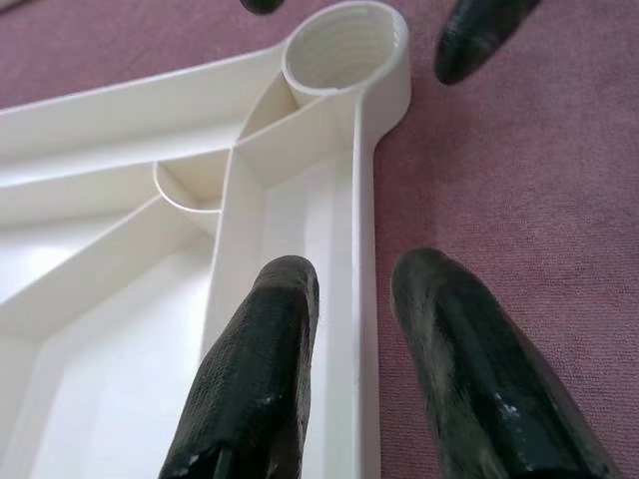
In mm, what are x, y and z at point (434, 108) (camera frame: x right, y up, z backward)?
(55, 64, -200)

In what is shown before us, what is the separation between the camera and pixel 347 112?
0.558 ft

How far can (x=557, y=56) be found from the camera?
0.627 ft

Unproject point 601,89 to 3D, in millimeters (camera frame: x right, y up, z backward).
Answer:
(120, 64, -175)

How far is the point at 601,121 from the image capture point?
0.552 feet

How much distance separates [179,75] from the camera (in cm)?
19.8

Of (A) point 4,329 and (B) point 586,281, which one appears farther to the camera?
(A) point 4,329

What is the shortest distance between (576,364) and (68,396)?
215mm

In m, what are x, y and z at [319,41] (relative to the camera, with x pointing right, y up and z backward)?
(-0.002, 0.091, -0.188)

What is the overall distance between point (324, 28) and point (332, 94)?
0.150ft

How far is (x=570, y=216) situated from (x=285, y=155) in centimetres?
12.1

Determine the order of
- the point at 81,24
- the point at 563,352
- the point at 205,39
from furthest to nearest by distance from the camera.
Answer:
the point at 81,24 > the point at 205,39 > the point at 563,352

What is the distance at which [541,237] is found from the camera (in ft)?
0.506

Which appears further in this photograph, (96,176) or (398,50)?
(96,176)

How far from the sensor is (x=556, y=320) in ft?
0.457

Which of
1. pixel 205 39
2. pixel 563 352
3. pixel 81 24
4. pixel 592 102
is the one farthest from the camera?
pixel 81 24

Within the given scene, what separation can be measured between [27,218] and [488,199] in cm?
26.7

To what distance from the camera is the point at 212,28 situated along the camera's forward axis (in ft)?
1.020

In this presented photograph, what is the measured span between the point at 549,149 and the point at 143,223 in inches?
7.25

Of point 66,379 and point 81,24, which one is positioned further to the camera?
point 81,24

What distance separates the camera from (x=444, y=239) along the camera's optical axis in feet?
0.548

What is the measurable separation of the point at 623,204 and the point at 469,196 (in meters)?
0.054

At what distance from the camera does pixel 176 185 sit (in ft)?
0.655
